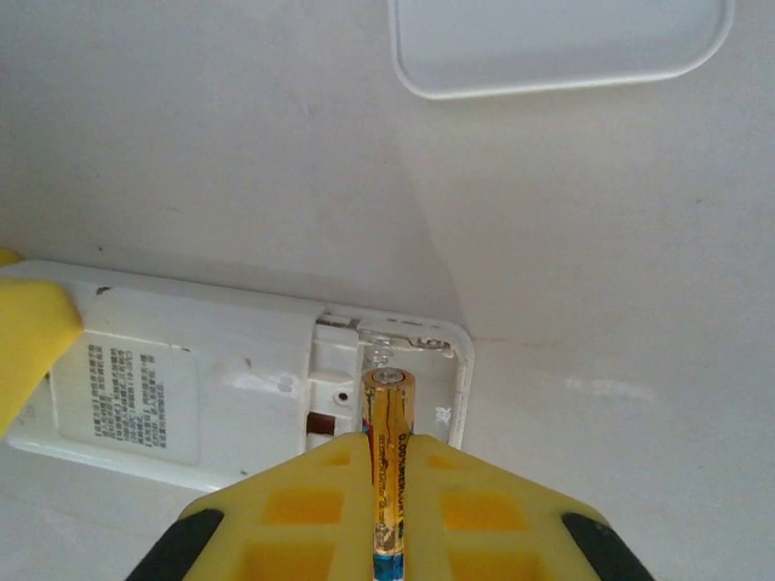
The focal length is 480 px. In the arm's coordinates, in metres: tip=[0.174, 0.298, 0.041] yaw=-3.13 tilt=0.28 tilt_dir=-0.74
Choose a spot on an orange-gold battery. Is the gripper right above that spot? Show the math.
Orange-gold battery: pixel (389, 386)
Spot straight below the gripper: (408, 411)
Error right in the image ≈ 0.000 m
Error up in the image ≈ 0.016 m
Image right, in the arm's axes = (cos(yaw), sin(yaw)) = (cos(-3.13), sin(-3.13)) = (-1.000, -0.012)
Image up, in the arm's axes = (-sin(yaw), cos(yaw)) = (0.012, -1.000)
Move = error right · image right + error up · image up = 0.000 · (-1.000, -0.012) + 0.016 · (0.012, -1.000) = (0.000, -0.016) m
New position = tip + move = (0.174, 0.298) + (0.000, -0.016) = (0.174, 0.282) m
Length of the move = √(0.000² + (-0.016)²) = 0.016 m
Lined up (within 0.02 m)? 0.016 < 0.02, so yes
